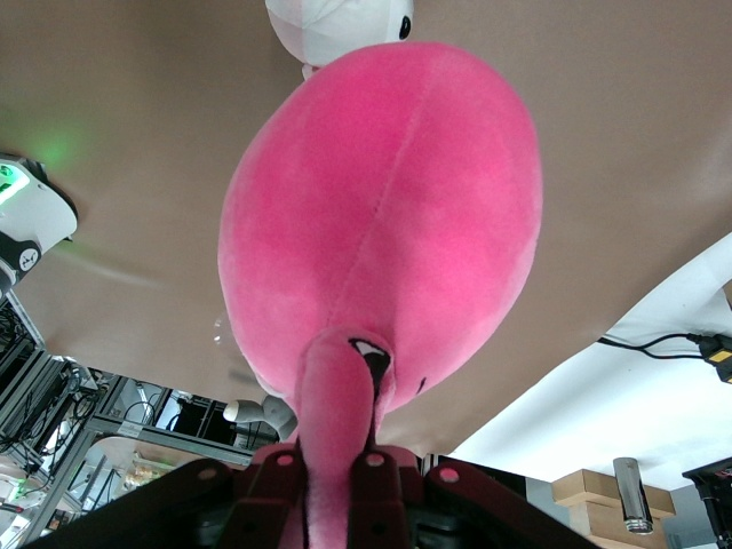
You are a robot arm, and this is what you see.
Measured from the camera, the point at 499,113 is 8 in away.
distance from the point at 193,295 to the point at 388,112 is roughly 31 in
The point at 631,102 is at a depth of 18 in.
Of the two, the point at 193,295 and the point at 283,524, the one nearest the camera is the point at 283,524.
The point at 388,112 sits 7 in from the camera.
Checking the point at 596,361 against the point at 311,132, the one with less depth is the point at 311,132.
